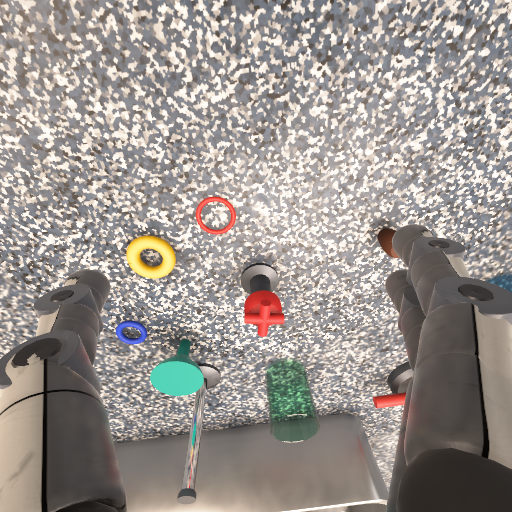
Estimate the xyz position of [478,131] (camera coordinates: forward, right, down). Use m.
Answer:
(0.295, 0.244, -0.136)

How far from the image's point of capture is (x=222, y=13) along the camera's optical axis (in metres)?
0.236

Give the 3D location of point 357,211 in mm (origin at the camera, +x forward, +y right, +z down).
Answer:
(332, 125, -55)

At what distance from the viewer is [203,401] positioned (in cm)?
41.5

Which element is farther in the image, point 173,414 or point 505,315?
point 173,414

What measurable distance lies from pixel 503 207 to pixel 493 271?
0.101 meters

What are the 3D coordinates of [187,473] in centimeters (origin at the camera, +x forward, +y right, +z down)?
(33.1, -8.4, 26.7)

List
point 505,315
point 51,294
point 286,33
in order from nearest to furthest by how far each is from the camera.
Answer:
point 505,315
point 51,294
point 286,33

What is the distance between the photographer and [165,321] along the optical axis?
0.400 m

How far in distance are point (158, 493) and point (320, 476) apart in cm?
27.5

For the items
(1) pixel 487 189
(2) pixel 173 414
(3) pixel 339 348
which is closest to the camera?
(1) pixel 487 189

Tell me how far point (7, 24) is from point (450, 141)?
17.34 inches

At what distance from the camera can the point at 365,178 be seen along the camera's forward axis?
1.026 feet

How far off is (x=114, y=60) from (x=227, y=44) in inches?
4.13

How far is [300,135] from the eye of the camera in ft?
0.941

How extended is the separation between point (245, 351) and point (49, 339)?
388 millimetres

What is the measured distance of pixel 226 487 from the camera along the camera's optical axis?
45.2 centimetres

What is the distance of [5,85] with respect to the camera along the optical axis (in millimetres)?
252

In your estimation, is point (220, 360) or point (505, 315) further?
point (220, 360)

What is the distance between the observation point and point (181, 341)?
417 mm

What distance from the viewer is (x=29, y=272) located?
34.8 centimetres

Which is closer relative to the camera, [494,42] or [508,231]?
[494,42]

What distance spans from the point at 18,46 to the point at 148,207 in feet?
0.566
